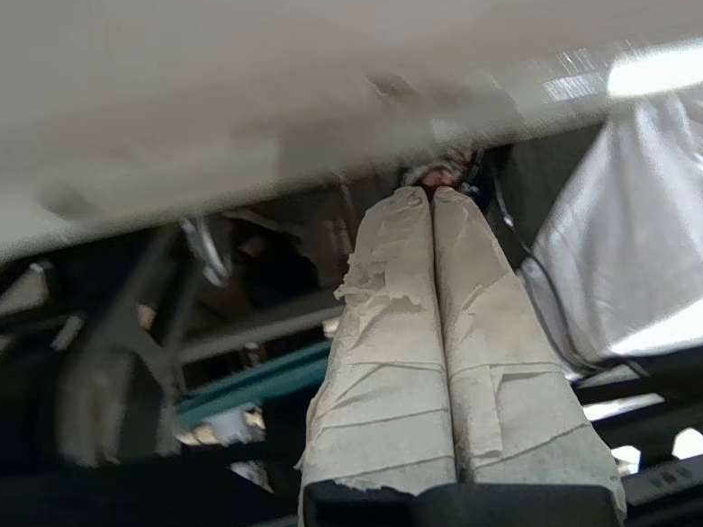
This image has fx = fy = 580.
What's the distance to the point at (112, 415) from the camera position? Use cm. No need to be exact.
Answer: Its depth is about 35 cm.
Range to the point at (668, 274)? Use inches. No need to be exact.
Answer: 27 in from the camera.
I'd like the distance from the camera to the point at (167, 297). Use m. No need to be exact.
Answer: Somewhere near 0.50 m.
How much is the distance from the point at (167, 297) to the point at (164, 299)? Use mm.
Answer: The distance is about 7 mm.
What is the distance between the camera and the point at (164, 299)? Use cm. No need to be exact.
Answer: Roughly 49 cm.
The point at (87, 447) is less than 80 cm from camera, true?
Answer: yes
